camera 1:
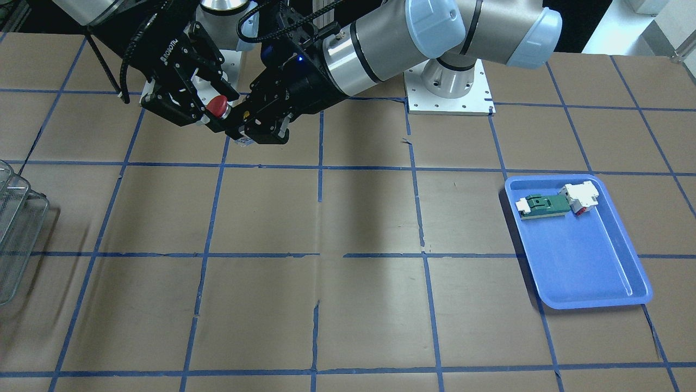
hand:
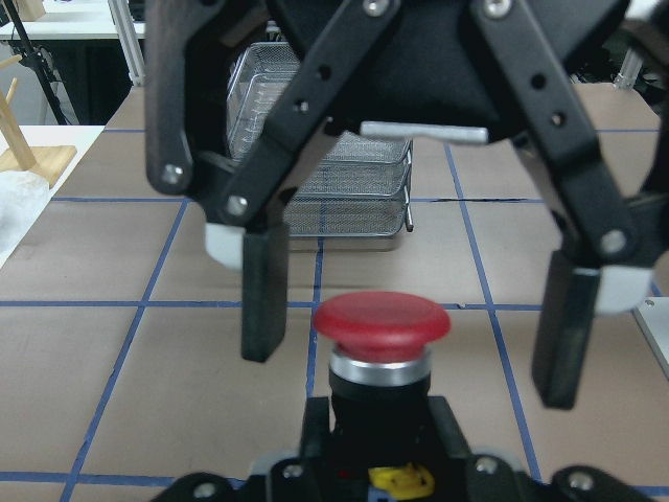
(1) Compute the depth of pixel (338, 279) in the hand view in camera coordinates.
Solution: About 702 mm.
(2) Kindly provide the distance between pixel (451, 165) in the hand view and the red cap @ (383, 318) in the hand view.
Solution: About 831 mm.
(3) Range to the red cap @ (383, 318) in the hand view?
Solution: About 131 mm.
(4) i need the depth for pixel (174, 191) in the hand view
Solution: About 133 mm.
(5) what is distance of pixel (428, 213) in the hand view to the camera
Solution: About 811 mm.
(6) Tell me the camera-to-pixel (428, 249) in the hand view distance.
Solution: About 747 mm.
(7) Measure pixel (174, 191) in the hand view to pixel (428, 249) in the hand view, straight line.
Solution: About 641 mm.
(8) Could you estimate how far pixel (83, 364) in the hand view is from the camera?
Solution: About 602 mm.
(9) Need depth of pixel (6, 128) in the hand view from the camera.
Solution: About 978 mm.
